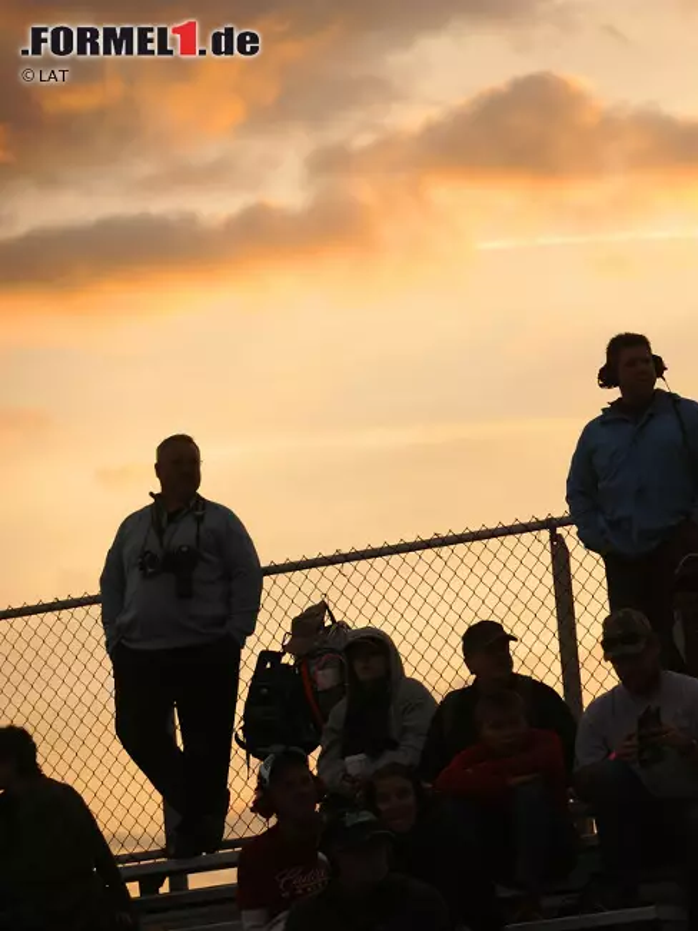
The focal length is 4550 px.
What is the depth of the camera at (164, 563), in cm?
2100.0
